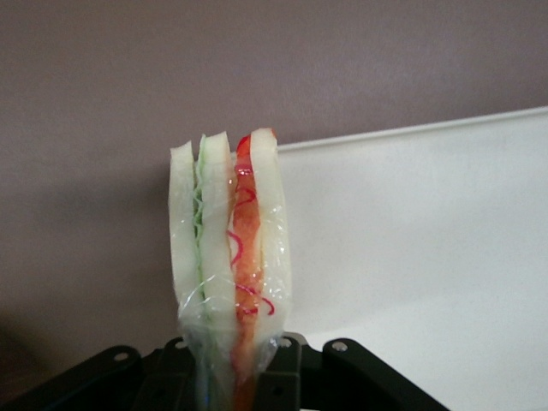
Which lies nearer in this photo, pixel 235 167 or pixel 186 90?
pixel 235 167

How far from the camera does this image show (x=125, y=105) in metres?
0.222

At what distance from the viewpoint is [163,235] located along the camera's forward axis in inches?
9.54

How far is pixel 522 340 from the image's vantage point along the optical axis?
0.265 m

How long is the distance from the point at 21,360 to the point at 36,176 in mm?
148

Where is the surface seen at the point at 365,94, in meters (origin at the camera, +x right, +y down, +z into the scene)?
(0.060, -0.078, 0.225)

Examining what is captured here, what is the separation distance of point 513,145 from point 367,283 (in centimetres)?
14.2

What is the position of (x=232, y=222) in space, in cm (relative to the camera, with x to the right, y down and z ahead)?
(-1.7, 0.5, 13.0)

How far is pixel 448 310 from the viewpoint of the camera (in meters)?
0.258

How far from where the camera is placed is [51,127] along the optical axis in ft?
0.734

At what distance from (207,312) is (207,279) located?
12mm

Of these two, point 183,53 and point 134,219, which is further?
point 134,219

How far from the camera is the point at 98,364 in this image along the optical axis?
0.103 metres

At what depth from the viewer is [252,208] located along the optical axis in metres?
0.134

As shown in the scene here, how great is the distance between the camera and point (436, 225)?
24.4cm

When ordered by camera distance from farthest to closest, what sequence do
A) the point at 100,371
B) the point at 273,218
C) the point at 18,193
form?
the point at 18,193 → the point at 273,218 → the point at 100,371

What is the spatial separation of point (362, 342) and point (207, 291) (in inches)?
7.33
